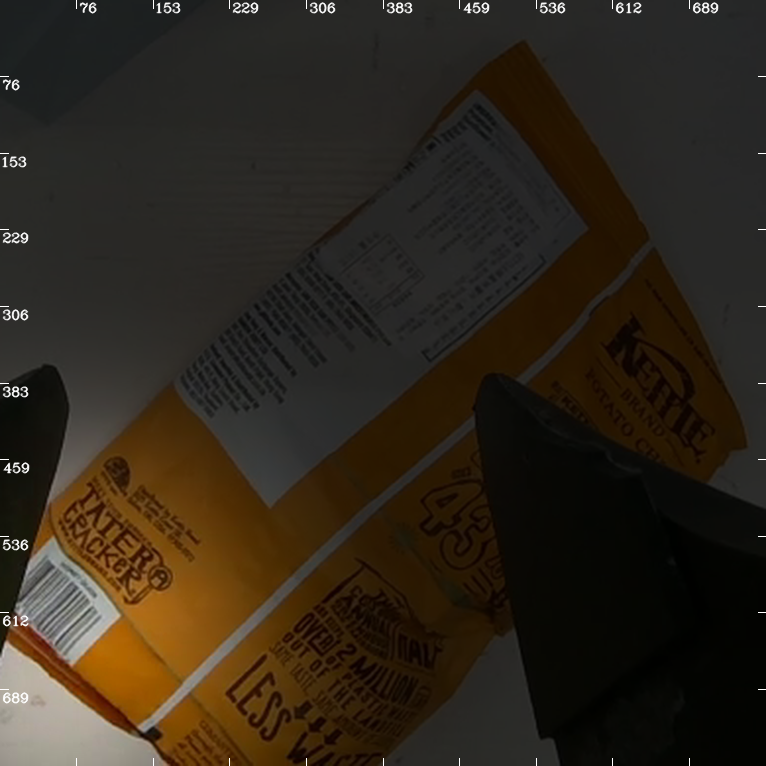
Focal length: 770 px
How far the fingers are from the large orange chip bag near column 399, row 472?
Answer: 4.7 inches
